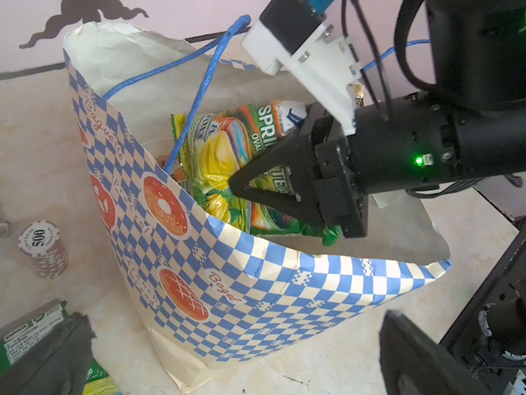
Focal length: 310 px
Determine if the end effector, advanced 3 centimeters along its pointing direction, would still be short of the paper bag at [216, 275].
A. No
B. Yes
B
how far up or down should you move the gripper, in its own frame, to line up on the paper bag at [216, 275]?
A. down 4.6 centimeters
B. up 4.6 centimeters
A
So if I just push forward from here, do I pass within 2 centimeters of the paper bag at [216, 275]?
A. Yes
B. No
B
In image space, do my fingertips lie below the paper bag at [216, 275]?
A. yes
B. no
A
